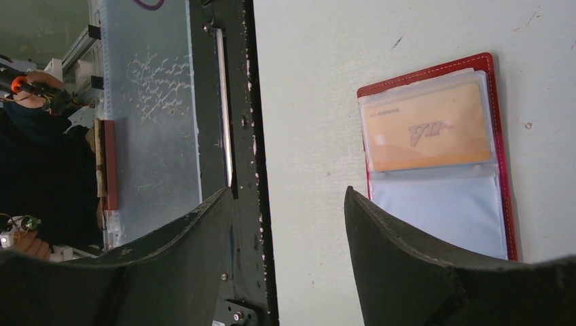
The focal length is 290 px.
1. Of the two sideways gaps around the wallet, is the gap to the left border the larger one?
yes
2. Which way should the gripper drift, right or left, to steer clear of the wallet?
left
